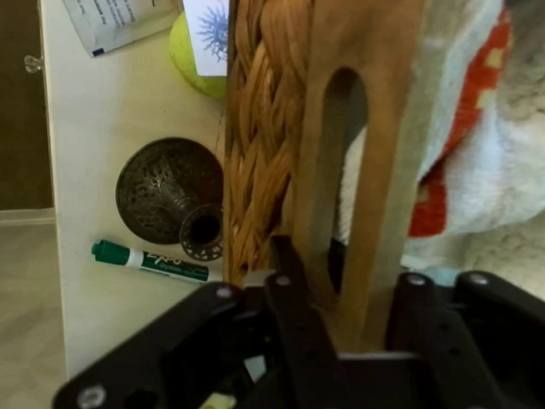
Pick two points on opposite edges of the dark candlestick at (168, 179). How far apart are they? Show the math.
Physical size ≈ 9.2 cm
Edges: (167, 244), (170, 137)
Apparent size = √((170 - 167)² + (244 - 137)²) = 107 px
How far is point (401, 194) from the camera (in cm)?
9.9
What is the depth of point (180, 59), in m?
0.274
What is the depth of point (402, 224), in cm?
10.3
